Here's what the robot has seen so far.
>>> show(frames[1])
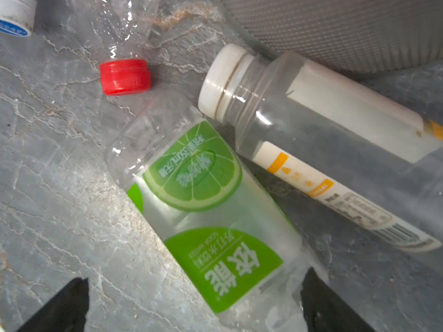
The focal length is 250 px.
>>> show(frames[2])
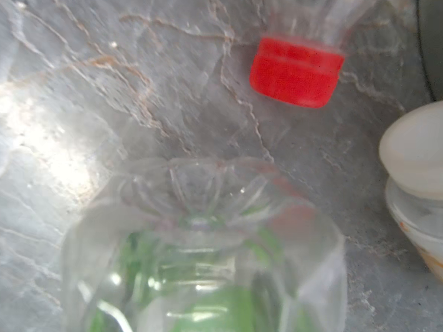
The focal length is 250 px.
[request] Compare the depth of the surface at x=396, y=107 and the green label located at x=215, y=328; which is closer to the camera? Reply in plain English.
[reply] The green label located at x=215, y=328 is closer to the camera.
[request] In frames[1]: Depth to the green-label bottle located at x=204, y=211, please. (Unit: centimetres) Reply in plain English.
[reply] Depth: 11.9cm.
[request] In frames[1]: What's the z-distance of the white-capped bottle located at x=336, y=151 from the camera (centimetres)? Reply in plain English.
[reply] It's 11.8cm away.
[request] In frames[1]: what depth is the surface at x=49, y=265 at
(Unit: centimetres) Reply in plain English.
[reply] 18.7cm.
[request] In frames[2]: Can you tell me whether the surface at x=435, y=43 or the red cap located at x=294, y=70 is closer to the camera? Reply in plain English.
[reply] Should be the red cap located at x=294, y=70.
